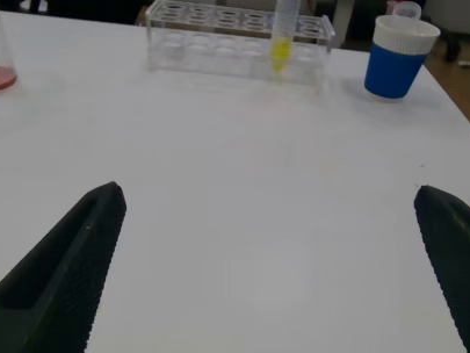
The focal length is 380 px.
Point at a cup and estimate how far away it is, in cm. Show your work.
Position in the image: (405, 36)
Edge pixels: (371, 52), (422, 62)
Apparent size = √((422 - 371)² + (62 - 52)²) = 52 px
True size ≈ 6.3 cm
Depth = focal length · true size / apparent size = 380 · 6.3 / 52 = 46.0 cm
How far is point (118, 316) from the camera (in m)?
0.243
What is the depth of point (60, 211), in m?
0.306
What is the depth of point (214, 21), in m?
0.495
